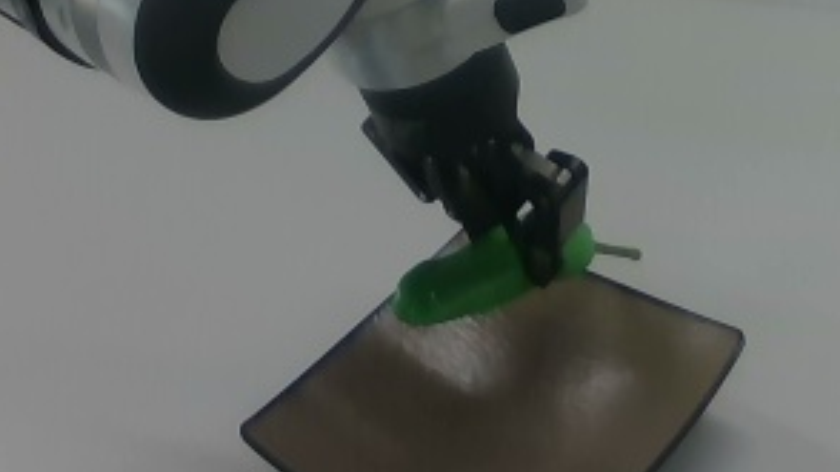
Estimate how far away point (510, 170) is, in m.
0.848
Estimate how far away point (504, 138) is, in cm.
84.1
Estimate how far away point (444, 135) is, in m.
0.824
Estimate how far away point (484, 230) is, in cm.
93.9
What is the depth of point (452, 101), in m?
0.812
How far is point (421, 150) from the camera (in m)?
0.832
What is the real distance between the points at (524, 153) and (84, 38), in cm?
23.8
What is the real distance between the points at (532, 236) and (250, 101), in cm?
22.8
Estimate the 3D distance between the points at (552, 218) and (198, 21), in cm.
24.6
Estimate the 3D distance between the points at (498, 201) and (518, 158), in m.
0.035
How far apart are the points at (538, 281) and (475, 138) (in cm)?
12.6
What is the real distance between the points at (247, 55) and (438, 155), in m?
0.166
